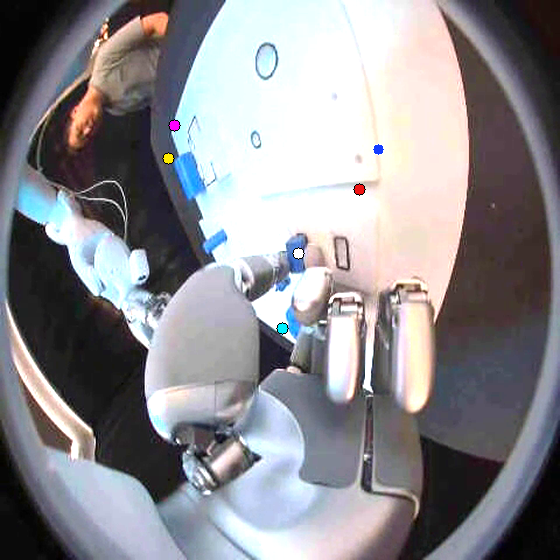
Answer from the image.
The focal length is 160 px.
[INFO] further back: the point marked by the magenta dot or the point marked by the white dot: the point marked by the magenta dot
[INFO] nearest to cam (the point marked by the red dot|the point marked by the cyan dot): the point marked by the red dot
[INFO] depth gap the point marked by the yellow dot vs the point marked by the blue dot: 8.5 in
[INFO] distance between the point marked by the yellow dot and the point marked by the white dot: 15.8 in
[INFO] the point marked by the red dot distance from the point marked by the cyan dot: 9.9 in
